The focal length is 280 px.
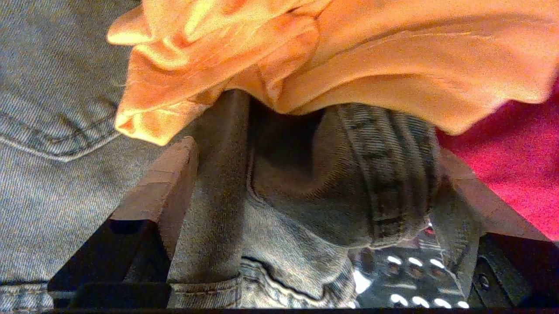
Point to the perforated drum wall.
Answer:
(415, 279)

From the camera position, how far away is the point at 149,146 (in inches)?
5.18

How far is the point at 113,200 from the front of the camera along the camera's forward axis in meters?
0.14

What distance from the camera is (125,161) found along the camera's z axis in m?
0.13

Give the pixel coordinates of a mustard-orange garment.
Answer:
(349, 56)

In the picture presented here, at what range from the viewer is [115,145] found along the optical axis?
13.1 centimetres

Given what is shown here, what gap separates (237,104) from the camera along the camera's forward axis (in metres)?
0.12

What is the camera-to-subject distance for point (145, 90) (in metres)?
0.10
